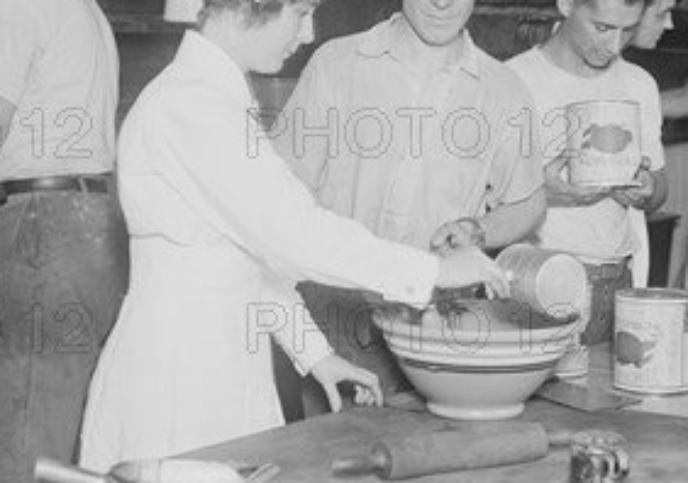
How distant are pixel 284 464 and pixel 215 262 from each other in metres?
0.50

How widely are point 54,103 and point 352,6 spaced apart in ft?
8.60

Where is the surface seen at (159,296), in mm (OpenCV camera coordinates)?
(-350, 105, 3467)

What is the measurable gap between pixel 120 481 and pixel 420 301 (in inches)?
31.2

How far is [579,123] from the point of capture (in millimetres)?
4194

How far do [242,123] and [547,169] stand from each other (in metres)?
1.22

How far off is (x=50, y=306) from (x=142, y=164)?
1482mm

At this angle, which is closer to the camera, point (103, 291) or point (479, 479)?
point (479, 479)

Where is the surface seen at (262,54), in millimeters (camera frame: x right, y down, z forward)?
(-157, -361, 3493)

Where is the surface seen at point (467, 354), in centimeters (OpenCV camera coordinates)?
(23, 21, 333)

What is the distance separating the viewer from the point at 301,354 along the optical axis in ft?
11.7

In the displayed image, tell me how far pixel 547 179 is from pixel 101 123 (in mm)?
1291

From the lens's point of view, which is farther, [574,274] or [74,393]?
[74,393]

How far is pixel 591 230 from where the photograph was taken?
4.80m

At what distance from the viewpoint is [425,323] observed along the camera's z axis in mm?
3381

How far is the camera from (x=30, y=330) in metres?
4.78

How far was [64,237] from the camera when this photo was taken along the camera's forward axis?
15.9ft

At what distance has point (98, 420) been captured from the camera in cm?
359

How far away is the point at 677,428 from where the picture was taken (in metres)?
3.45

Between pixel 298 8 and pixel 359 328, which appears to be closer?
pixel 298 8

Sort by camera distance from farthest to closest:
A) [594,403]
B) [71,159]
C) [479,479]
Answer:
[71,159]
[594,403]
[479,479]

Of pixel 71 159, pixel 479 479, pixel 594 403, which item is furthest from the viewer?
pixel 71 159

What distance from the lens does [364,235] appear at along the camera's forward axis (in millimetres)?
3343
